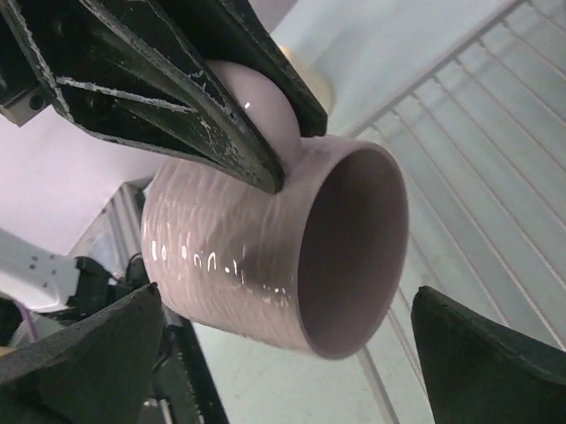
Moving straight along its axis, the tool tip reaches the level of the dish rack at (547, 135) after 9 inches.
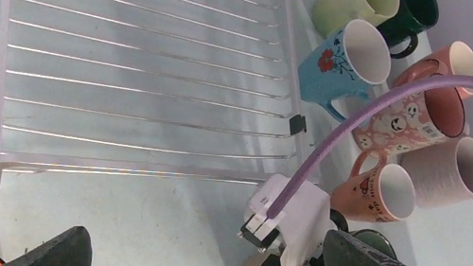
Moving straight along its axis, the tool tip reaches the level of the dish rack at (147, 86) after 11 inches.
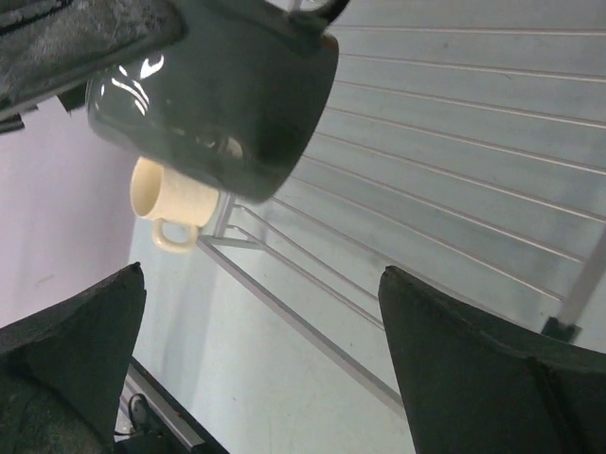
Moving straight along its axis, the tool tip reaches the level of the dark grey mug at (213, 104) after 2 inches.
